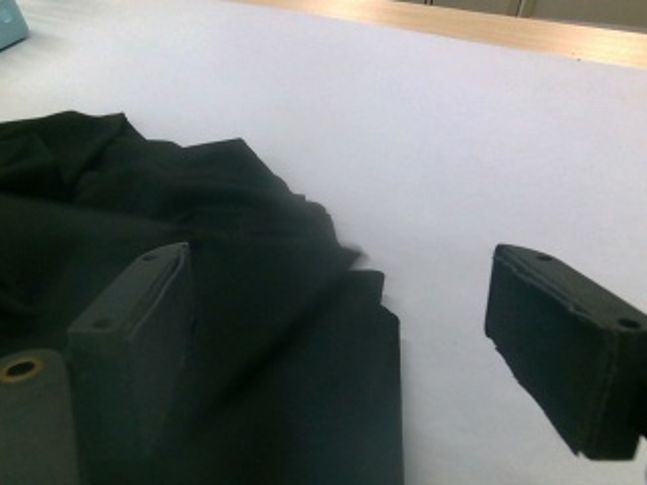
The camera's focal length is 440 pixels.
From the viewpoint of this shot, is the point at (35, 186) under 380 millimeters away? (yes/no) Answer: yes
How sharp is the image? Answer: Somewhat soft and grainy
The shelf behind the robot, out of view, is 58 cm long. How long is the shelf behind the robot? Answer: 58 cm
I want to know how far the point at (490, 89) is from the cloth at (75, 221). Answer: 252 millimeters
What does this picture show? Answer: A crumpled dark cloth lies on a white surface, with the dark fingers of a gripper in the foreground.
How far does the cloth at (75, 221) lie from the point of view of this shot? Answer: 207 millimeters
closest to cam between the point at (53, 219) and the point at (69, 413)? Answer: the point at (69, 413)
